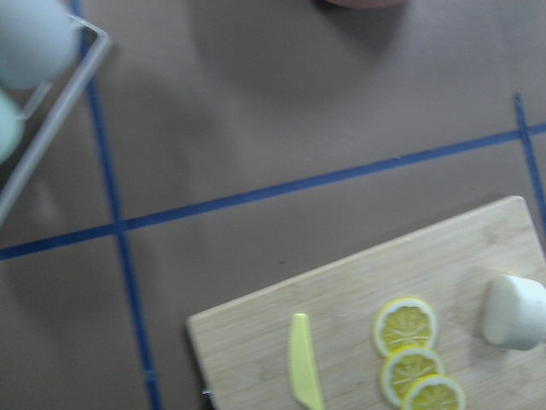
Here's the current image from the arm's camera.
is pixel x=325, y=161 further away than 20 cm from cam Yes.
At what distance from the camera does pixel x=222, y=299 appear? Looks like 36.1 cm.
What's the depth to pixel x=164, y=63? Somewhere near 37.0 cm.
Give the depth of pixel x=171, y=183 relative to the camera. 36.5 cm from the camera.
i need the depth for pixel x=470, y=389 Its depth is about 36.1 cm.
